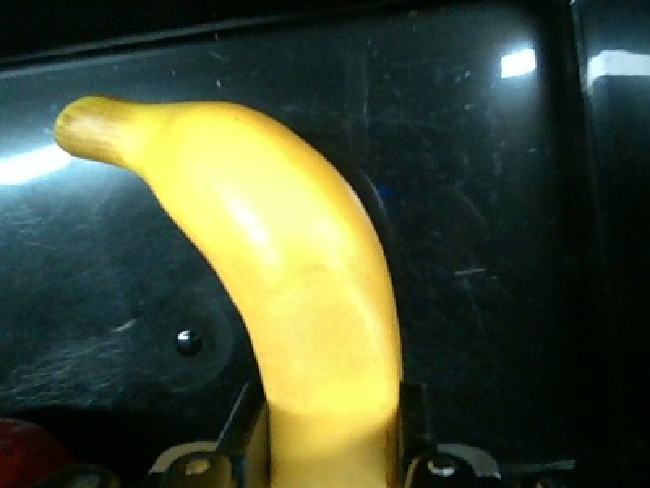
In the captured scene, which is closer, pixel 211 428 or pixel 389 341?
pixel 389 341

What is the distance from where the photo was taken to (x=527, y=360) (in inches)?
8.45

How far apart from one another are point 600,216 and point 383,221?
0.074 m

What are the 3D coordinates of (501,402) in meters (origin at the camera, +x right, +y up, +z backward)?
(0.062, -0.055, -0.217)

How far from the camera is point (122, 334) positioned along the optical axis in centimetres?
23.3

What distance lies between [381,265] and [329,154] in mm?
77

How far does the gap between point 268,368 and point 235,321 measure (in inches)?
3.11

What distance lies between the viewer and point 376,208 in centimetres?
21.6

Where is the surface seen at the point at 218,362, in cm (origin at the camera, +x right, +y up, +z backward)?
(-3.8, -4.2, -23.0)

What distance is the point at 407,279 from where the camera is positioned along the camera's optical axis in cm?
21.7

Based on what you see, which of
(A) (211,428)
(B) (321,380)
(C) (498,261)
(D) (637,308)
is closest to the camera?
(B) (321,380)

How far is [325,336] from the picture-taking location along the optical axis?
0.472 feet

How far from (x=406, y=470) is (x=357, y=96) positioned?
0.128 m

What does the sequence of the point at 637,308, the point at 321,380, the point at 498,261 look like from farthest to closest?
the point at 498,261
the point at 637,308
the point at 321,380

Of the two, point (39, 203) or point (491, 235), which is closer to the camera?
point (491, 235)

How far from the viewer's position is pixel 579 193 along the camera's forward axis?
0.206m

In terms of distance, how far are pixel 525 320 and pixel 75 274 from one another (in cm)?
16.0

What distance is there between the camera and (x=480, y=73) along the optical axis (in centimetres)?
20.6

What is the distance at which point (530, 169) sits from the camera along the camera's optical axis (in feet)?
0.681

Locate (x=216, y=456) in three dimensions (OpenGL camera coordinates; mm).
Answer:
(-21, -42, -129)

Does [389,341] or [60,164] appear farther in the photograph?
[60,164]

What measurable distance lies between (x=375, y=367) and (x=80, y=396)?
5.50 inches

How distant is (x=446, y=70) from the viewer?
0.208m
